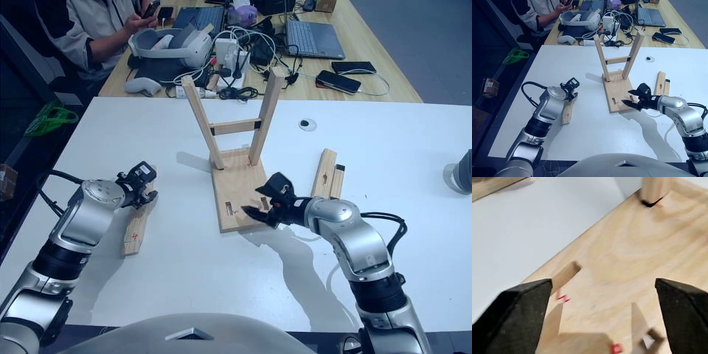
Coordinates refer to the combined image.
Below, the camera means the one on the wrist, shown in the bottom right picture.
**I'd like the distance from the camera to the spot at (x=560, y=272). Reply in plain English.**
The z-distance from the camera to the spot at (x=560, y=272) is 15.4 cm.

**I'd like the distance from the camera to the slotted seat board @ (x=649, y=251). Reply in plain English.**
The z-distance from the camera to the slotted seat board @ (x=649, y=251) is 15.7 cm.

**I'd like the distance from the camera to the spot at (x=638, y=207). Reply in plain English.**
The z-distance from the camera to the spot at (x=638, y=207) is 18.9 cm.

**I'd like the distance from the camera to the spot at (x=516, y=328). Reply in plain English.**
The z-distance from the camera to the spot at (x=516, y=328) is 6.7 cm.

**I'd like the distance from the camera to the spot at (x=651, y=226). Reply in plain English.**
The z-distance from the camera to the spot at (x=651, y=226) is 17.3 cm.

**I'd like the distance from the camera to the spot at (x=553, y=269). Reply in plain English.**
The z-distance from the camera to the spot at (x=553, y=269) is 15.5 cm.

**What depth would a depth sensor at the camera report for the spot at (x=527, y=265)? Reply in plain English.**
The spot at (x=527, y=265) lies at roughly 18.9 cm from the camera.

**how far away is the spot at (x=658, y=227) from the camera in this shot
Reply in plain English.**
Along the camera's viewing axis, the spot at (x=658, y=227) is 17.1 cm out.

